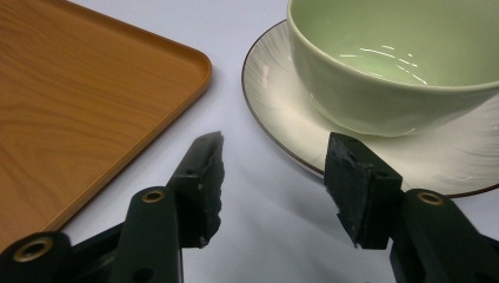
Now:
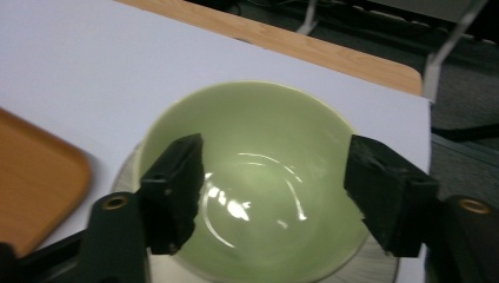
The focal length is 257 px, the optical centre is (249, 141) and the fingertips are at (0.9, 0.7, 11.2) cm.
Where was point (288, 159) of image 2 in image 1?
[403, 51]
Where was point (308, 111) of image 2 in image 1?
out of view
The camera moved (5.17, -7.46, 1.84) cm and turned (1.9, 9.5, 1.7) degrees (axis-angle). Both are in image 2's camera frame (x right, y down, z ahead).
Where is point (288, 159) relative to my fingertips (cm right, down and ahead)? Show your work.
In image 1: (403, 51)
Lens distortion: small
With the camera's turn undone = (403, 51) rotated by (-1.9, -9.5, -1.7) degrees = (346, 63)
Disparity in y = 63 - 159 = -96 px
Pixels from centre = 63 - 141 = -78 px
Depth = (focal length * move down - pixels from centre * move ahead) / disparity = (257 * (-7.46) - (-78) * 1.84) / (-96) = (-1917.22 - (-143.52)) / (-96) = -1773.7 / (-96) = 18.5 cm
Right of the camera = (x - centre x) * depth / focal length = (288 - 249) * 18.5 / 257 = 2.8 cm
Down from the camera = (y - centre y) * depth / focal length = (159 - 141) * 18.5 / 257 = 1.3 cm
Offset = (right, down, depth) - fingertips = (2.8, 1.3, 18.5) - (0.9, 0.7, 11.2) = (1.9, 0.6, 7.3) cm
Between the fingers? no
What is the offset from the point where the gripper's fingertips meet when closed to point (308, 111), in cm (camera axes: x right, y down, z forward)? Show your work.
In image 1: out of view, so can't triangulate
Estimated depth: about 16.8 cm
Right of the camera = (x - centre x) * depth / focal length = (308 - 249) * 16.8 / 257 = 3.9 cm
Down from the camera = (y - centre y) * depth / focal length = (111 - 141) * 16.8 / 257 = -2.0 cm
Offset = (right, down, depth) - fingertips = (3.9, -2.0, 16.8) - (0.9, 0.7, 11.2) = (3.0, -2.7, 5.6) cm
Between the fingers? no
